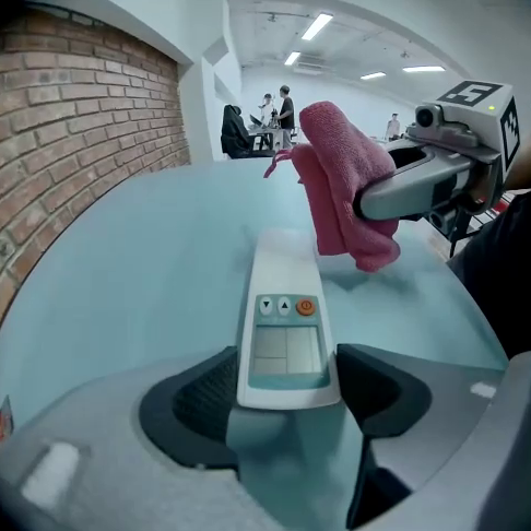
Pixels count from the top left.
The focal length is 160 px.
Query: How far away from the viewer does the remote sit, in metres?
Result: Looks like 0.095 m.
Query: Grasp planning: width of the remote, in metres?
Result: 0.051 m
